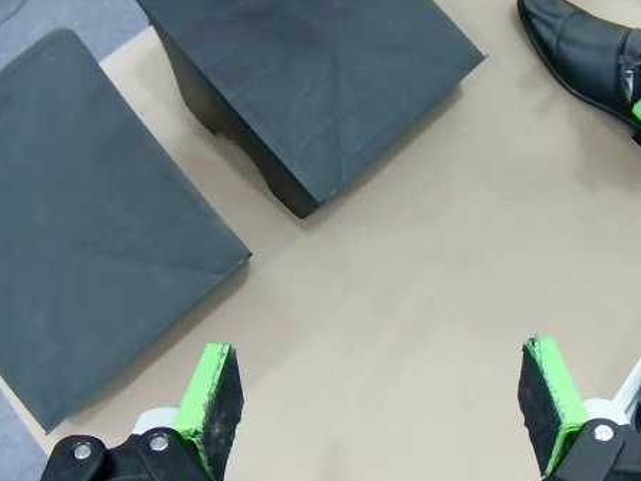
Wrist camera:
(1) Is the spot at (260, 6) less than 90 cm away from where the picture was taken? Yes or no?
Solution: Yes.
(2) How far into the scene is the spot at (466, 313), counting from the camera?
Solution: 43.1 cm.
(3) How far from the camera would you say the spot at (355, 247) is?
Solution: 44.7 cm.
(4) distance from camera to the spot at (434, 274)?
Solution: 44.1 cm.
(5) Say whether the spot at (638, 187) is located less than 30 cm from the camera that shot this. Yes or no?
Solution: No.
